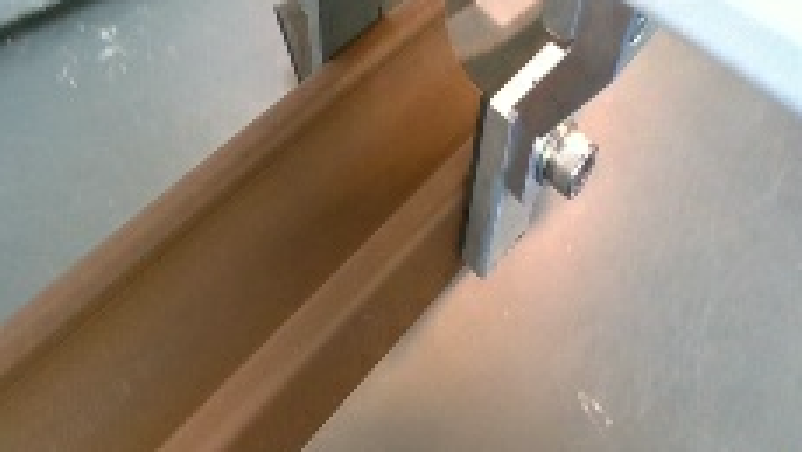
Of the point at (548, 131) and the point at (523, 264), the point at (523, 264) is lower.
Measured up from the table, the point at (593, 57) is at 130 mm.
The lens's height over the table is 197 mm.
